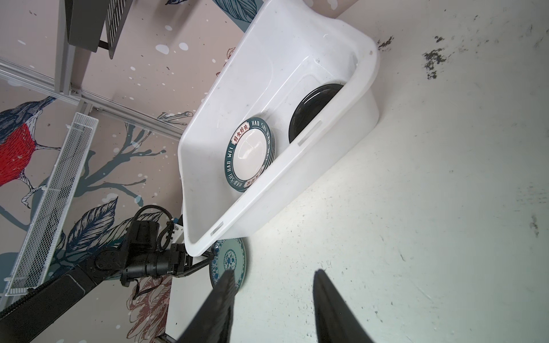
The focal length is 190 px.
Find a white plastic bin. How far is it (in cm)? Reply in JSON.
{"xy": [300, 50], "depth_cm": 45.2}
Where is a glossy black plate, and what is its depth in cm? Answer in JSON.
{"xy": [317, 99], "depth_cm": 40.3}
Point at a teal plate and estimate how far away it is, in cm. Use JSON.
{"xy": [227, 249], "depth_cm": 50.5}
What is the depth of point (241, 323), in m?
0.42
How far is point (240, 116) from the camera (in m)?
0.54
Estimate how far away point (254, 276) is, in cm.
43.2
